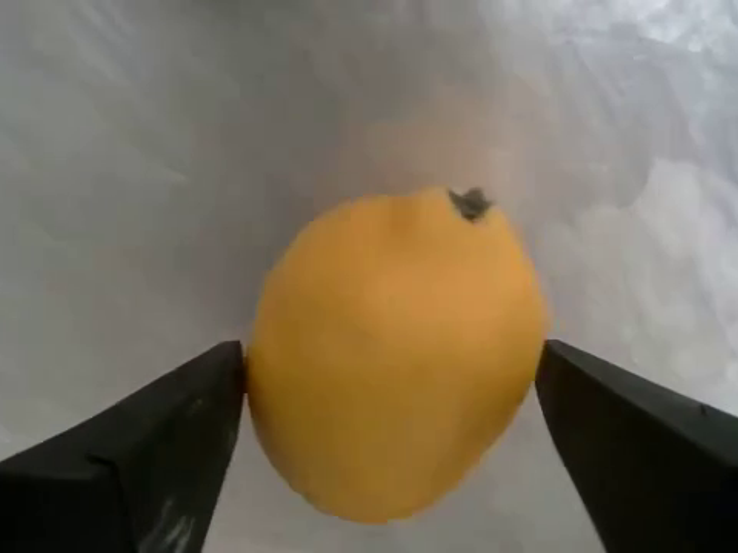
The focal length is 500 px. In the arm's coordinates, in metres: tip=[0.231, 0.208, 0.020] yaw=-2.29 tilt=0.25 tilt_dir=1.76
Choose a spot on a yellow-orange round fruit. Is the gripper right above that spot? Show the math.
Yellow-orange round fruit: pixel (394, 354)
Where the gripper would land: (393, 365)
Offset right in the image ≈ 0.000 m
Offset up in the image ≈ 0.015 m
Image right, in the arm's axes = (cos(yaw), sin(yaw)) = (cos(-2.29), sin(-2.29)) = (-0.659, -0.752)
Image up, in the arm's axes = (-sin(yaw), cos(yaw)) = (0.752, -0.659)
Move = offset right × image right + offset up × image up = 0.000 × (-0.659, -0.752) + 0.015 × (0.752, -0.659) = (0.011, -0.010) m
Target = tip + move = (0.231, 0.208) + (0.011, -0.010) = (0.242, 0.198) m
Distance to move = √(0.011² + (-0.010)²) = 0.015 m
Lined up (within 0.02 m)? 0.015 < 0.02, so yes
